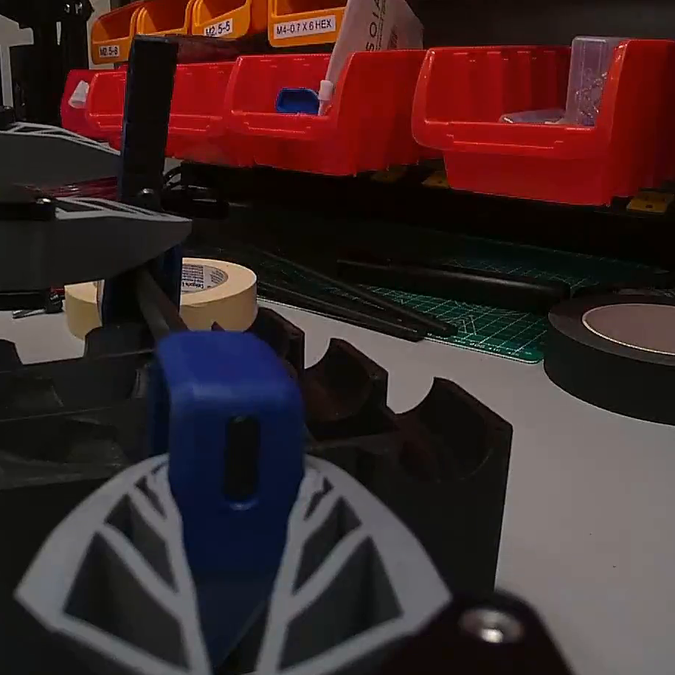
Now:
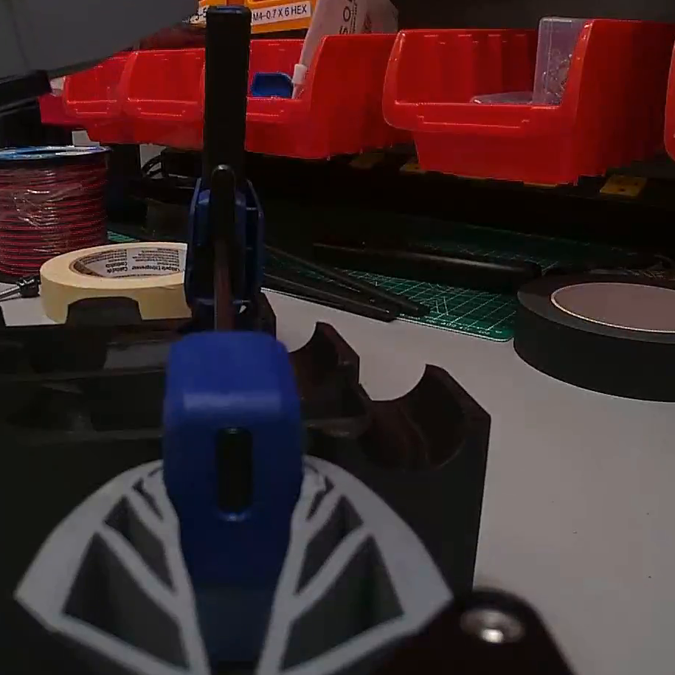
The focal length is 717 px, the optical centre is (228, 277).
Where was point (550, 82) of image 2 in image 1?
[583, 102]
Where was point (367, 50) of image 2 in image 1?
[395, 67]
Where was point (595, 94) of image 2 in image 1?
[629, 115]
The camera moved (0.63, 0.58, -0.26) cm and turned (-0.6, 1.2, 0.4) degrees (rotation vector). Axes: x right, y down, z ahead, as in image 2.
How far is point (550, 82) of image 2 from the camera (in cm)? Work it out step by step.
Same point in image 1: (583, 102)
Lens distortion: too large to triangulate
Depth ≈ 32.5 cm
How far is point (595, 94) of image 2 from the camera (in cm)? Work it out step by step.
Same point in image 1: (629, 115)
Lens distortion: too large to triangulate
Depth ≈ 29.7 cm
